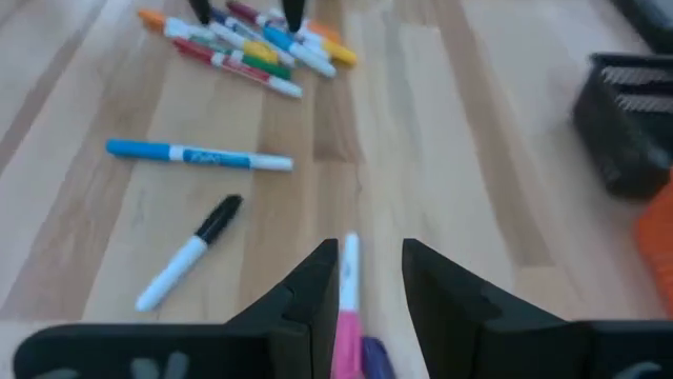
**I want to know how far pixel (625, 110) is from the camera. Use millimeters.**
235 mm

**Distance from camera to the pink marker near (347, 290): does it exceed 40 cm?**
no

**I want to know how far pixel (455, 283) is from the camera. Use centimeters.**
7.3 cm

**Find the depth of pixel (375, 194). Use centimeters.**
24.8 cm

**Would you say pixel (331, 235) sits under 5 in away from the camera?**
no

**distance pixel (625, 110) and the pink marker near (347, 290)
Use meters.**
0.228 m

